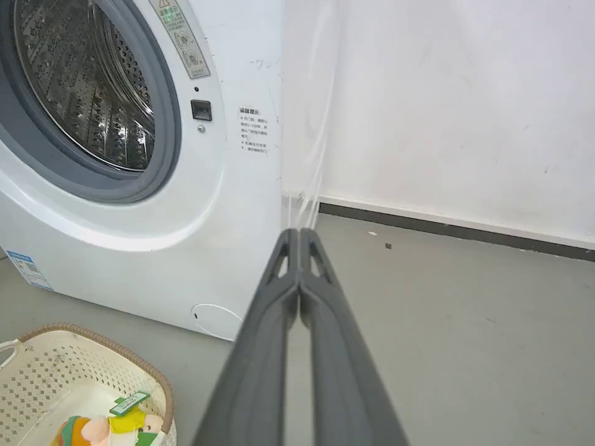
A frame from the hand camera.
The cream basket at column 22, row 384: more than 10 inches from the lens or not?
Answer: Yes.
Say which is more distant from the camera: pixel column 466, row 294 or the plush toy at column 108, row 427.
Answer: Pixel column 466, row 294.
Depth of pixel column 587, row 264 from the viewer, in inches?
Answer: Around 33.7 inches.
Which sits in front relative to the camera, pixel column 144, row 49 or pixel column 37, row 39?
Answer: Pixel column 144, row 49.
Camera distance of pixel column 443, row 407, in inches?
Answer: Around 22.0 inches.
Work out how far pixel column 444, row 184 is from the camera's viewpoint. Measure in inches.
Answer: Around 32.9 inches.
